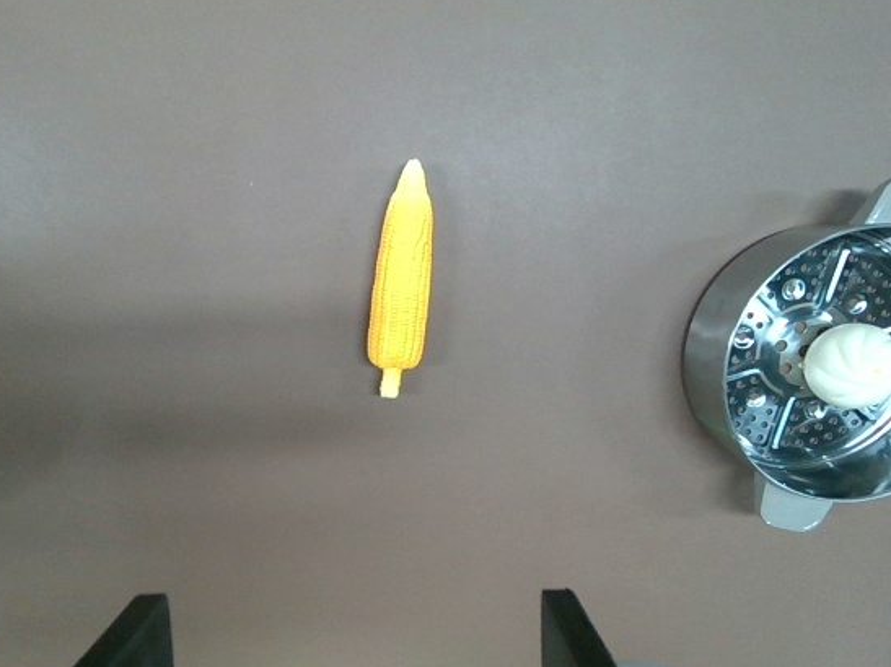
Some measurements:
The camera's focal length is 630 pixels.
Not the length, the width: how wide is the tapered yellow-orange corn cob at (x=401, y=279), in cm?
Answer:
5.0 cm wide.
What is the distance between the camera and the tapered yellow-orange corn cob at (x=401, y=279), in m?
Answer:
Maybe 0.542 m.
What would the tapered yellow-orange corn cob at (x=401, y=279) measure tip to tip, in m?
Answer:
0.209 m.
